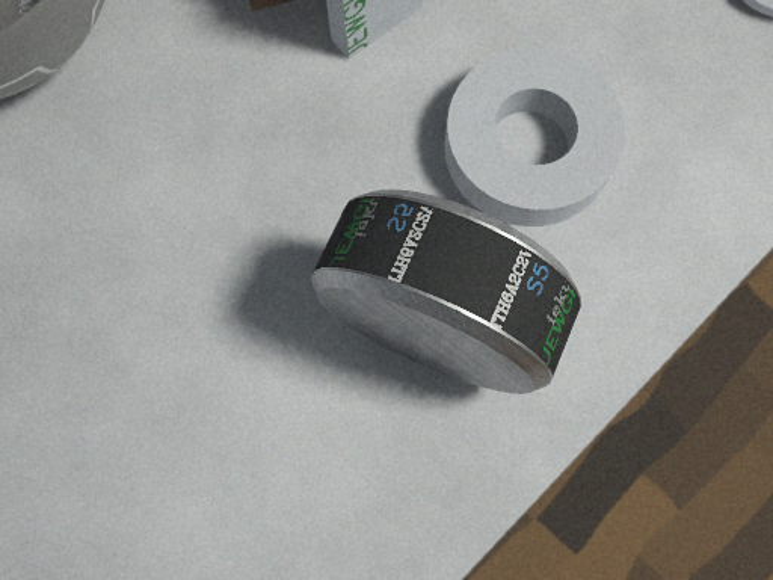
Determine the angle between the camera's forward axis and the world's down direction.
Around 15 degrees
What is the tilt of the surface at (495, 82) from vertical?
Around 90 degrees
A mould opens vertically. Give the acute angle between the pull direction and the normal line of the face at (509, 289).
Around 24 degrees
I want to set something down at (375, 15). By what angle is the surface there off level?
Around 90 degrees
